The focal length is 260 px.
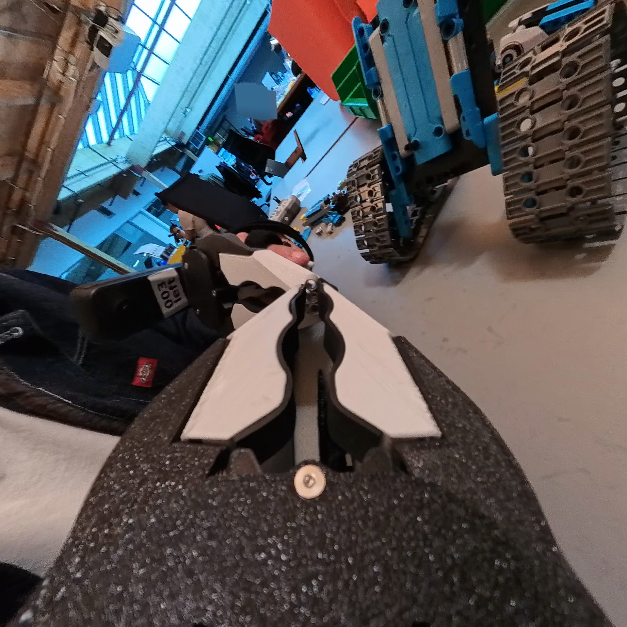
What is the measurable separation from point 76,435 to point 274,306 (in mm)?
312

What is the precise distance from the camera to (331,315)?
0.106 metres

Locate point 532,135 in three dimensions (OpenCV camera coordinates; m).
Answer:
(0.104, -0.085, 0.125)

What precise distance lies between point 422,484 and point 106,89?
296.12 inches

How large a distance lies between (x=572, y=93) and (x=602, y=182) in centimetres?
4.0

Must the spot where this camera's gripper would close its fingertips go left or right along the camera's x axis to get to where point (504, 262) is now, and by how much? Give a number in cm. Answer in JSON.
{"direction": "right", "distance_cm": 12.5}

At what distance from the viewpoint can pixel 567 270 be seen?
142 millimetres

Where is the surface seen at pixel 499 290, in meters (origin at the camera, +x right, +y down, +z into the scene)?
(0.116, -0.014, 0.164)

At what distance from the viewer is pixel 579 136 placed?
11.4 centimetres

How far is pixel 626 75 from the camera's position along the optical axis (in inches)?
4.90

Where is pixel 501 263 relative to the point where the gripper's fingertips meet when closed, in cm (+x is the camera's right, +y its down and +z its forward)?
(12.4, -1.8, 2.0)

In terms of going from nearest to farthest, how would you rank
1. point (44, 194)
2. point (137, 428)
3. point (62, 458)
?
point (137, 428) → point (62, 458) → point (44, 194)

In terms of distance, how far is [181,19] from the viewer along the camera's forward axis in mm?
4716

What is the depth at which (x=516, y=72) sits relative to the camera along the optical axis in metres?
0.126

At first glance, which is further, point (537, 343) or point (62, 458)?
point (62, 458)

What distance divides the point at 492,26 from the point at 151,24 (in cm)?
699.8

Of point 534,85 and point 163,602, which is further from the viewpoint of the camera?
point 534,85

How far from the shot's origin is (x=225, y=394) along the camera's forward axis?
74mm

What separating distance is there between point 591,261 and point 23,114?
20.596 ft

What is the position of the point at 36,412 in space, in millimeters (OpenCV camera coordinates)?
(-278, 100, 264)

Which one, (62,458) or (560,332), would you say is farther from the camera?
(62,458)

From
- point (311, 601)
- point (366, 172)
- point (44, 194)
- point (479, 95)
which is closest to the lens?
point (311, 601)

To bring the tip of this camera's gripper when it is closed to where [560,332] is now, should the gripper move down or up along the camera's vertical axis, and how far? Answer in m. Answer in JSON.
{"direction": "down", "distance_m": 0.025}

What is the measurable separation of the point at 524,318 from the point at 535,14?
0.885 ft

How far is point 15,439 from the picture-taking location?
25.3cm

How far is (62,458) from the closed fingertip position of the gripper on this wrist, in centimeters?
32.0

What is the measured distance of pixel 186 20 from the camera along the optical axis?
4.732 meters
